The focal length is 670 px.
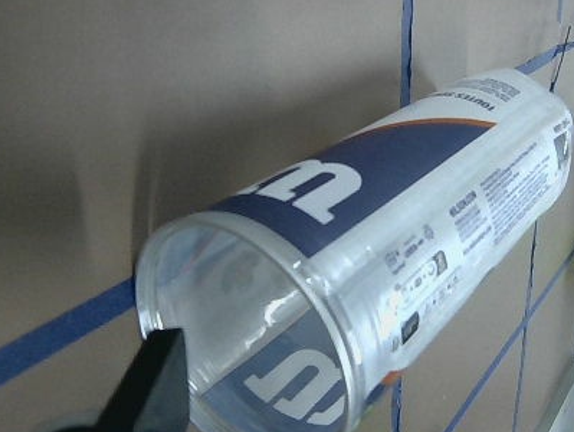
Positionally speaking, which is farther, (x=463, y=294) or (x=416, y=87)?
(x=416, y=87)

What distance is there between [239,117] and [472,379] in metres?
0.356

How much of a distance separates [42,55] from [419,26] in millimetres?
196

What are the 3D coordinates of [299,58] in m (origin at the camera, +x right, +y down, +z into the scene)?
(0.005, -0.057, 0.242)

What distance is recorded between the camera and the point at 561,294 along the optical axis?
2.305 ft

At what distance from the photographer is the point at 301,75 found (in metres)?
0.246

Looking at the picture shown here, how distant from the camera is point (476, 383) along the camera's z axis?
20.28 inches

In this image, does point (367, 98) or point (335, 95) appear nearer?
point (335, 95)

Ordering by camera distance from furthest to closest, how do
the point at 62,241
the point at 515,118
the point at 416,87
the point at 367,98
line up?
1. the point at 416,87
2. the point at 367,98
3. the point at 515,118
4. the point at 62,241

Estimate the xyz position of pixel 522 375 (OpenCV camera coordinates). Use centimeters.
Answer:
(22.4, 15.1, 63.6)

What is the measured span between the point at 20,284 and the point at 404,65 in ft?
0.653

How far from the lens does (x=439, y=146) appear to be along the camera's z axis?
23.0 centimetres

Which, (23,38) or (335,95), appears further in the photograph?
(335,95)

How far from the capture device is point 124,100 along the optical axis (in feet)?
0.606

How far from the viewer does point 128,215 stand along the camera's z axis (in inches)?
7.74

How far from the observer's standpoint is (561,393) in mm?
782

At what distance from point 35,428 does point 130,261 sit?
49 millimetres

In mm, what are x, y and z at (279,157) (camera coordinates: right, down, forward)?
(-3, -21, 247)

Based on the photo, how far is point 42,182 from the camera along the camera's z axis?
17.1 centimetres

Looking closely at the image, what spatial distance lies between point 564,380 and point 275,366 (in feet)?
2.288

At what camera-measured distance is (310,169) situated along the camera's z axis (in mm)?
205

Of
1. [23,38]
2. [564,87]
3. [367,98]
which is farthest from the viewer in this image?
[564,87]

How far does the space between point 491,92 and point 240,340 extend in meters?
0.148
